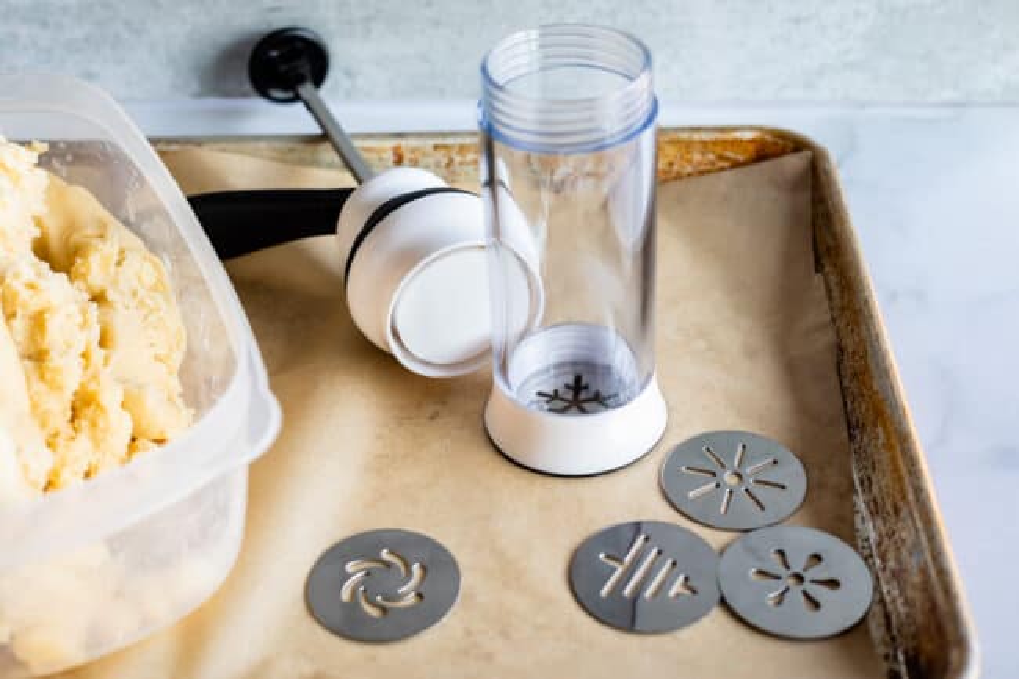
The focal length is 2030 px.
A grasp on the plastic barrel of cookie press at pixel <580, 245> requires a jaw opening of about two inches.
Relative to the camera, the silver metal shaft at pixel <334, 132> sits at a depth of thirty inches.
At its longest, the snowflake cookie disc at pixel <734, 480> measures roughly two inches.
